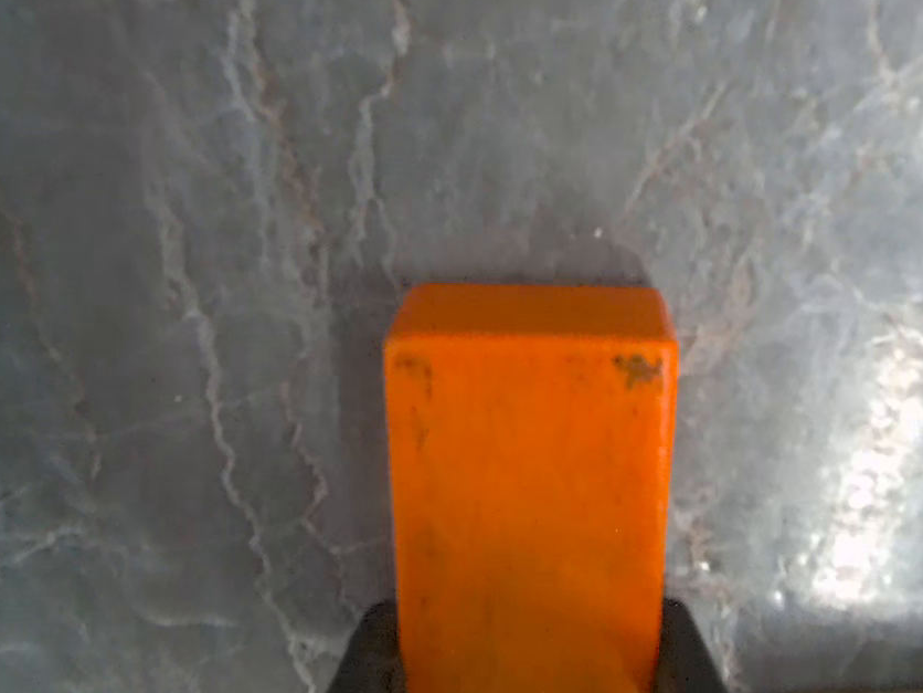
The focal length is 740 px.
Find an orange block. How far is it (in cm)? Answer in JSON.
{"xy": [527, 378], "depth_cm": 7.2}
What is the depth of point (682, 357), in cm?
8.8
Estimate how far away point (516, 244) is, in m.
0.085
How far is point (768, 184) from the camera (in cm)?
8.2
